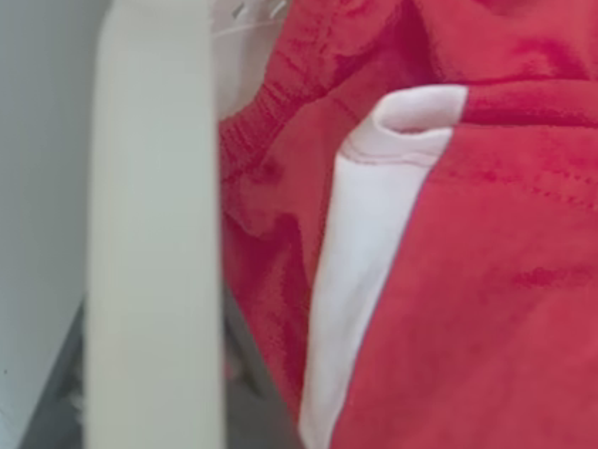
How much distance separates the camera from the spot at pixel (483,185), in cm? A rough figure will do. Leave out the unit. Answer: 15
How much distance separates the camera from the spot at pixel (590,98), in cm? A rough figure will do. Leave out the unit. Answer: 15
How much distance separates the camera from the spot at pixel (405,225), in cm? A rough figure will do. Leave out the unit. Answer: 16
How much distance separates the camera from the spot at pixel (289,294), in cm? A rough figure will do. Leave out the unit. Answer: 17
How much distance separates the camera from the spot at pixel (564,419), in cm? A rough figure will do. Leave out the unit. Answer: 16
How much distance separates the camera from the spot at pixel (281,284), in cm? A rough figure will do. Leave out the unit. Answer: 17
